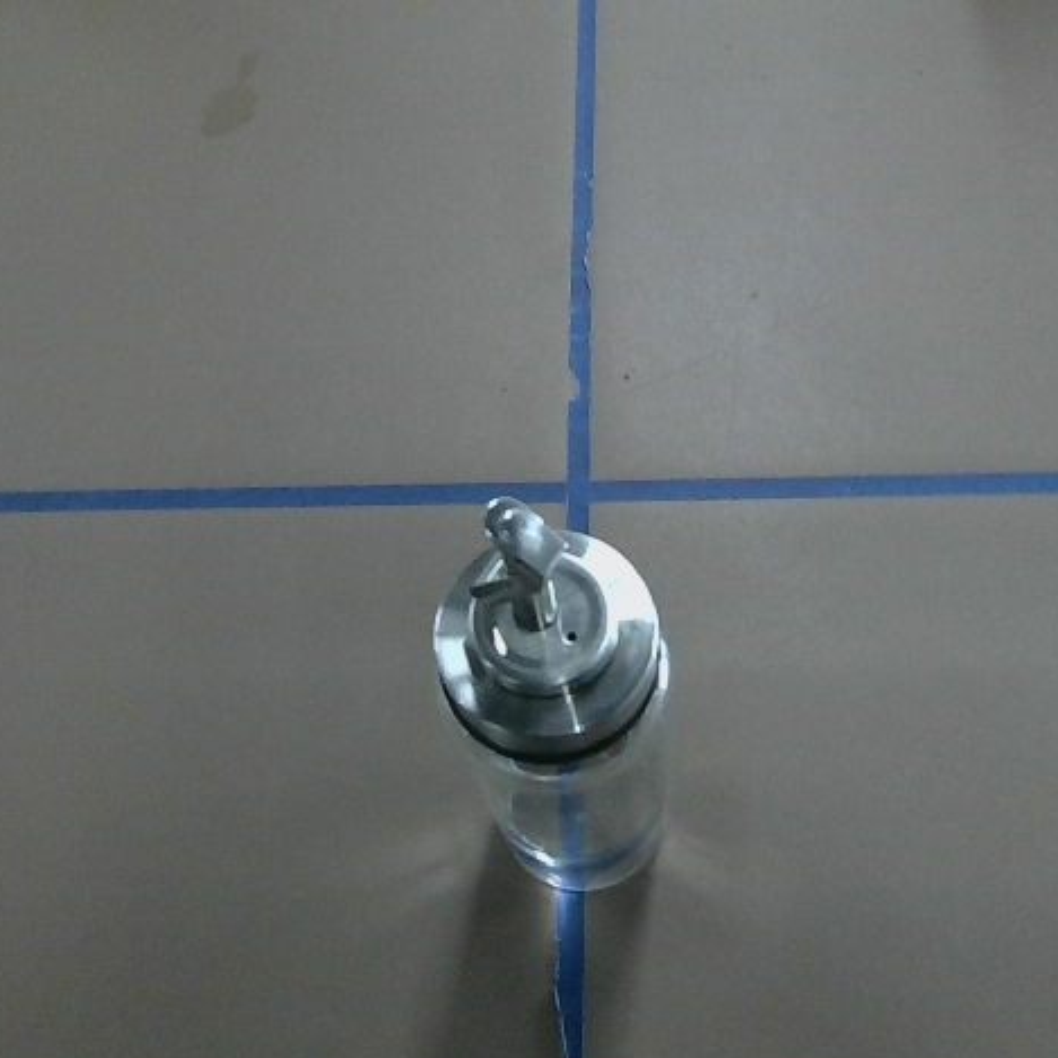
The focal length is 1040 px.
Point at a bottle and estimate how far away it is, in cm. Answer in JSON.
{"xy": [549, 648], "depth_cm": 22.6}
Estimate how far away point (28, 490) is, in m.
0.449
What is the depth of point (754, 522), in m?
0.432
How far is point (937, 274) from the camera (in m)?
0.485
